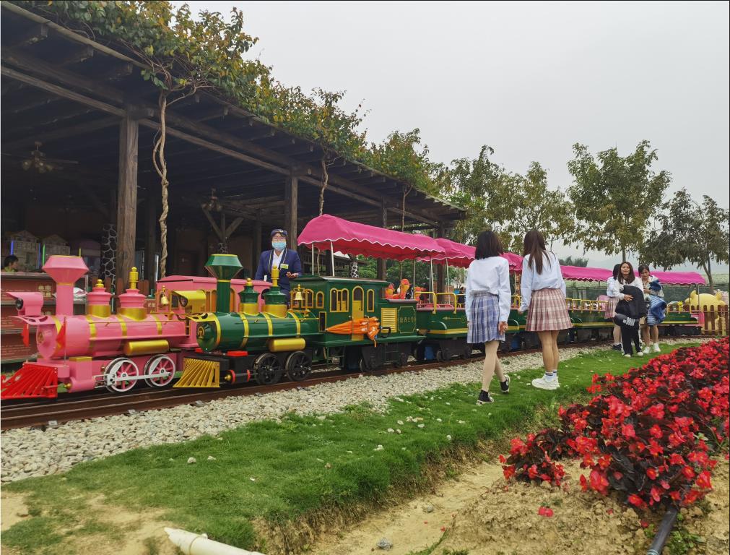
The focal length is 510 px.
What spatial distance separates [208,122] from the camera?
467 inches

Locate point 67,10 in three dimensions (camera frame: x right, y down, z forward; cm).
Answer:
(-464, -416, 790)

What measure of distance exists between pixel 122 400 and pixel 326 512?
12.9ft

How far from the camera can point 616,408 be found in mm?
3348

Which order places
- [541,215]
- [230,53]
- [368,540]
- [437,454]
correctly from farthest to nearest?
[541,215] → [230,53] → [437,454] → [368,540]

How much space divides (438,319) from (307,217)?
1254cm

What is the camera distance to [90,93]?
10.2 meters

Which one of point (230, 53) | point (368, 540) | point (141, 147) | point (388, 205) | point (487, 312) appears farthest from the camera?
point (388, 205)

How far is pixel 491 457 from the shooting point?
4.94 meters

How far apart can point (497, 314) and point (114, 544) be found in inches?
186

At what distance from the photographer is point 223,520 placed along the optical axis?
2.88 metres

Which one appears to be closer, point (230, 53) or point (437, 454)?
point (437, 454)

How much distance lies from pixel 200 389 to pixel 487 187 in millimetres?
22332

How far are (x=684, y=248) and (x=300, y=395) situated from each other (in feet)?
97.5

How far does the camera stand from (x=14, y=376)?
6.33 meters

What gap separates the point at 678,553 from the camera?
2516 millimetres

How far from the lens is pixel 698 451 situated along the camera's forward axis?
328 centimetres

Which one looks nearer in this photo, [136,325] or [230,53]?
[136,325]

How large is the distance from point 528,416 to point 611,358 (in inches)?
236

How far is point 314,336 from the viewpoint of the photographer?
824cm

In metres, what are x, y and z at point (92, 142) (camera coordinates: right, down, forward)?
(-6.82, -3.37, 12.69)

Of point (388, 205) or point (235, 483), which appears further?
point (388, 205)

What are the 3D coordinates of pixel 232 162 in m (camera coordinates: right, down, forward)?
(-3.67, -3.20, 14.07)
